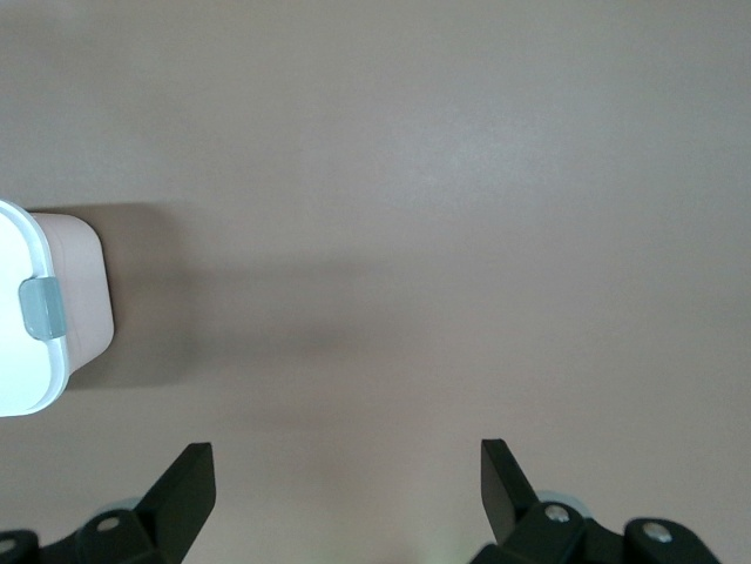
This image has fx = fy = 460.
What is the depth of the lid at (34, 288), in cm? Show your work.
Real span ≈ 21.1 cm
Opposite edges: (34, 220), (34, 411)
Span in the image = 411 - 220 = 191 px
Distance from the camera = focal length · real span / span in the image = 460 · 21.1 / 191 = 50.8 cm
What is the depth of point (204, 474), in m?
0.147
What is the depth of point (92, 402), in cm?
65.3
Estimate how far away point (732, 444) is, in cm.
62.6
